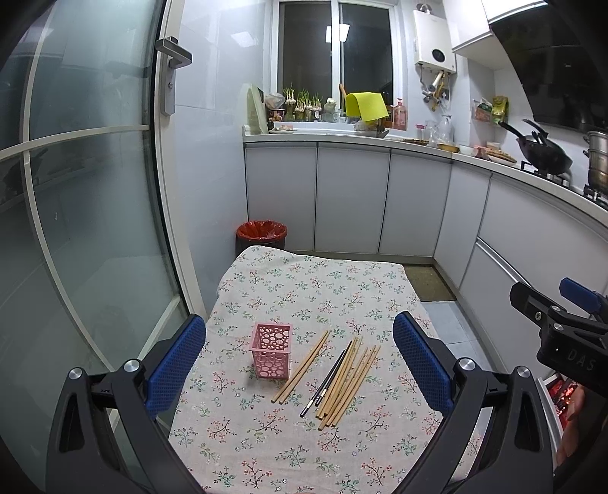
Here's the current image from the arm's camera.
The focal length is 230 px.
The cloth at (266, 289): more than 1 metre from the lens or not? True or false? False
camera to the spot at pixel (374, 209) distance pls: 1.278 metres
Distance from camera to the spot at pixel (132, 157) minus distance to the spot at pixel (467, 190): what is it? -0.668 metres
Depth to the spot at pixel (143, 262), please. 0.359 metres
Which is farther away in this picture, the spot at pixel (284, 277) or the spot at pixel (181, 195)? The spot at pixel (284, 277)
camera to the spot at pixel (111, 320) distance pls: 0.260 metres
